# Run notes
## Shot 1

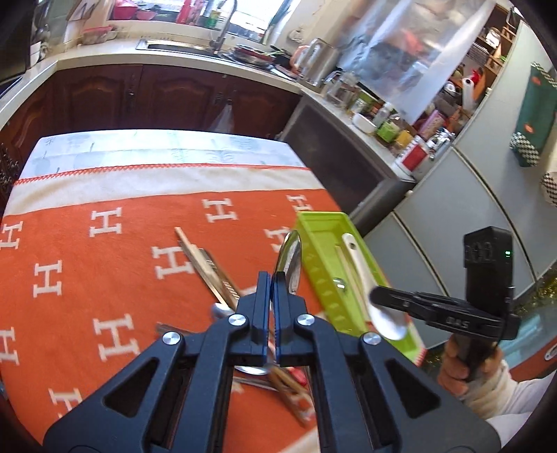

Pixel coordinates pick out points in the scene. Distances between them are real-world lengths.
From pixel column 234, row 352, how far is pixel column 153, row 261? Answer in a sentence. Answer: The real-world distance between pixel column 234, row 352 and pixel column 153, row 261 is approximately 20.1 centimeters.
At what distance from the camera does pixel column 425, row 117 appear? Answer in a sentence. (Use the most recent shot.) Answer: Relative to the camera, pixel column 425, row 117 sits at a depth of 79.4 centimeters.
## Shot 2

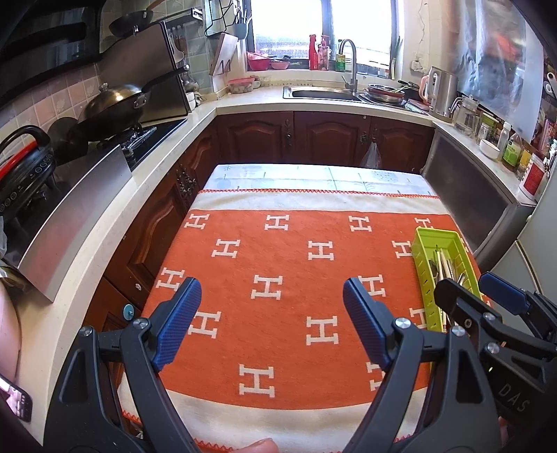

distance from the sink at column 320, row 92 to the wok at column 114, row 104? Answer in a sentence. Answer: The distance separating the sink at column 320, row 92 and the wok at column 114, row 104 is roughly 103.6 centimeters.
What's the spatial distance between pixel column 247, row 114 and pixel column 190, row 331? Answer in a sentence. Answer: A string stretched from pixel column 247, row 114 to pixel column 190, row 331 would measure 85.9 centimeters.
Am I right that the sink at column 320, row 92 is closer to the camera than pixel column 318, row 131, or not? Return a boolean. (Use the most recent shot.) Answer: false
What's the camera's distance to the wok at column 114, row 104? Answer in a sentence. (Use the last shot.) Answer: The wok at column 114, row 104 lies at roughly 42.4 centimeters from the camera.
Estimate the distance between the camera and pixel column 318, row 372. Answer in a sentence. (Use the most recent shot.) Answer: Pixel column 318, row 372 sits 22.4 centimeters from the camera.
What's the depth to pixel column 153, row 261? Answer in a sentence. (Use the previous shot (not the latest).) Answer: The range from the camera to pixel column 153, row 261 is 22.1 centimeters.
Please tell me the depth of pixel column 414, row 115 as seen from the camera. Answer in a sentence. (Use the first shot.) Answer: The camera is separated from pixel column 414, row 115 by 75.2 centimeters.
